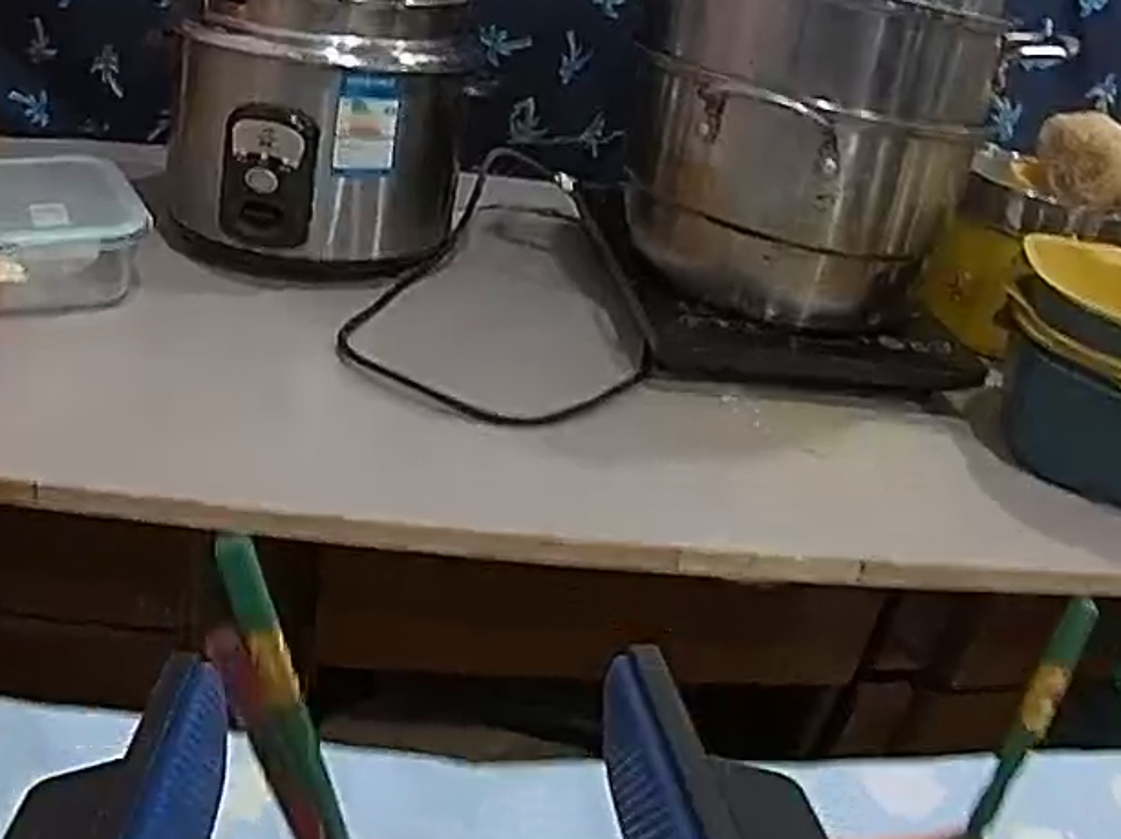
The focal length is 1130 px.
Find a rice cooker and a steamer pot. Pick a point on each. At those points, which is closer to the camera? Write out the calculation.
Rice cooker: pixel (319, 130), depth ≈ 81.4 cm
Steamer pot: pixel (812, 130), depth ≈ 71.9 cm
Comparison: 71.9 < 81.4
Answer: steamer pot
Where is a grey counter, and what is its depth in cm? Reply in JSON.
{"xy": [373, 459], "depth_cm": 66.1}
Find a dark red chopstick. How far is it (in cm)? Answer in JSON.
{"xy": [300, 816], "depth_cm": 23.5}
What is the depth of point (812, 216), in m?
0.751
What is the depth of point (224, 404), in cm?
70.0
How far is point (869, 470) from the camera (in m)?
0.723
